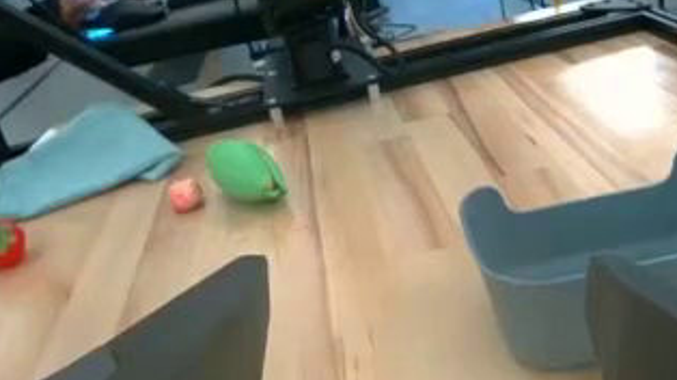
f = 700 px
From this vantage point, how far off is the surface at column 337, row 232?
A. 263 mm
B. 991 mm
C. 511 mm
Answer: C
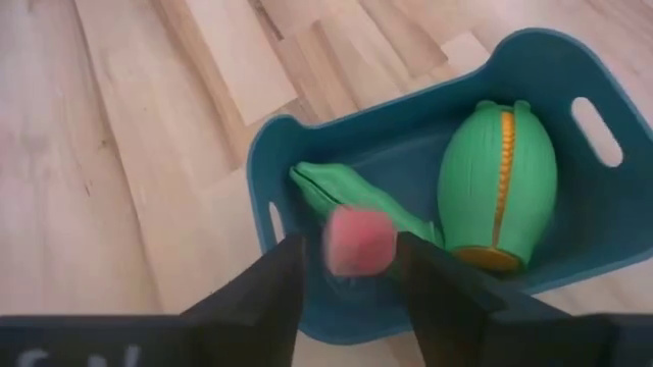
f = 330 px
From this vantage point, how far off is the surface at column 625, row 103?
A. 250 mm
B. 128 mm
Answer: B
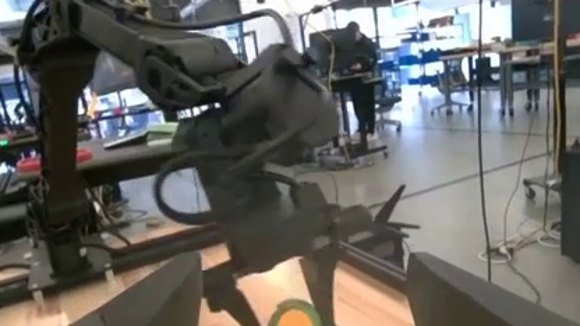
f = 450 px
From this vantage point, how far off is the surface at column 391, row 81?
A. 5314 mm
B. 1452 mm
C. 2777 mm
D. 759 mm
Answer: A
